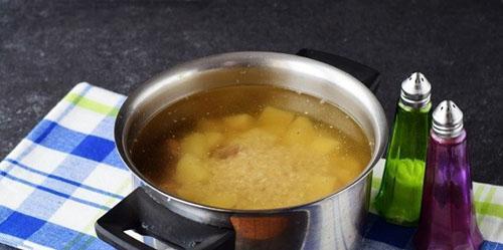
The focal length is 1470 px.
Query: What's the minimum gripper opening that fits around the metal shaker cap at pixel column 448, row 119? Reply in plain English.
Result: Around 2.1 cm across.
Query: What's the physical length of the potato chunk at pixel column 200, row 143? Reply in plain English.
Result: It measures roughly 3.4 cm.
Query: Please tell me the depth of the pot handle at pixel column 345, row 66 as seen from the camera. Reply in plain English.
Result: Roughly 118.4 cm from the viewpoint.
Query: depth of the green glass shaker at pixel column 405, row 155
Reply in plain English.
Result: I'd say 116.2 cm.
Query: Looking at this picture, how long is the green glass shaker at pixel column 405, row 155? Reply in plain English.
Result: I'd guess 12.1 cm.
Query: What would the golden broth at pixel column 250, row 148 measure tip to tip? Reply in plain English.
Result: Probably 18.1 cm.
